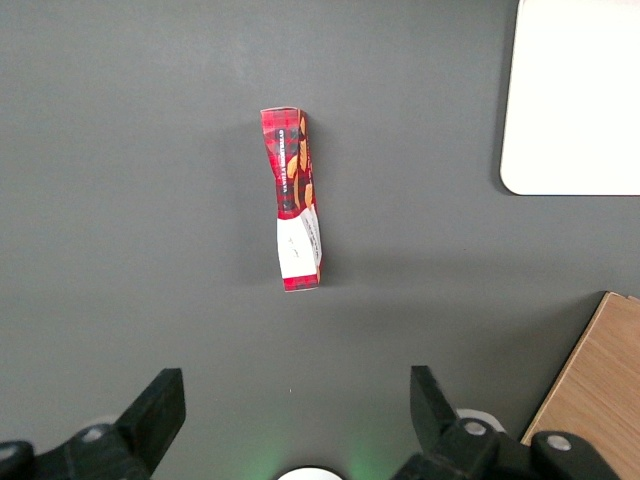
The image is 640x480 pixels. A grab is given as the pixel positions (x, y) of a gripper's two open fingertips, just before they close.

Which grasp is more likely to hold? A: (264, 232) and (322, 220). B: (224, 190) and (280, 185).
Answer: A

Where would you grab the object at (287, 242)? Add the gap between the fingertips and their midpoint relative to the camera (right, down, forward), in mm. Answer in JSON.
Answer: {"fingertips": [[262, 210], [317, 201]], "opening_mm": 68, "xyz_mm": [-40, -47, 466]}

